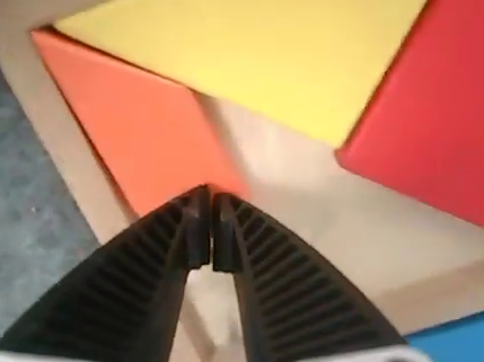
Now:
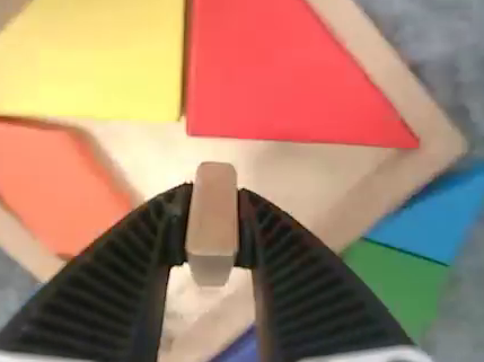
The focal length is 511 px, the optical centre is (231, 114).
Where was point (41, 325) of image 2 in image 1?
on the gripper
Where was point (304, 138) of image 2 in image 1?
[460, 213]
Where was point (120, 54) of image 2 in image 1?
[312, 52]
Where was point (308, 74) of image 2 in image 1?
out of view
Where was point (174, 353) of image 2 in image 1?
out of view
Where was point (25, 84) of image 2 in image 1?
[187, 44]
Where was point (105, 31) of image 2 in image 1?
[309, 18]
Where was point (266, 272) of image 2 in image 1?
on the gripper
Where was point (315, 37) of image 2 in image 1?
out of view
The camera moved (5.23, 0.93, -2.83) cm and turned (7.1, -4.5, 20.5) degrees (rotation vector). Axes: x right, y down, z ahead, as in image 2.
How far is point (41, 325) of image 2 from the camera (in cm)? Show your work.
In image 1: it moves with the camera, so can't triangulate
Estimated depth ≈ 8.2 cm
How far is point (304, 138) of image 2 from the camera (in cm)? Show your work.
In image 1: (460, 213)
Lens distortion: small
Corrected for the turn = (460, 213) rotated by (-7.1, 4.5, -20.5) degrees = (549, 184)
Parallax in x = 549 - 304 = 245 px
Pixels from centre = 549 - 231 = 318 px
Depth = (focal length × move right - pixels from centre × move ahead) / parallax = (511 × 5.23 - 318 × (-2.83)) / 245 = (2672.53 - (-899.94)) / 245 = 3572.47 / 245 = 14.6 cm
